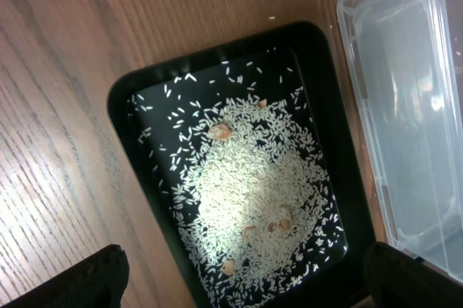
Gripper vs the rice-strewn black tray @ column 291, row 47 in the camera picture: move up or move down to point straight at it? up
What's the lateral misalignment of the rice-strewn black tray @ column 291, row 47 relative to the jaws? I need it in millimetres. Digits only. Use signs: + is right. +46
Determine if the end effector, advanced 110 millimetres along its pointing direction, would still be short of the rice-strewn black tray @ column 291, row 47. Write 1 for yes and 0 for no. 1
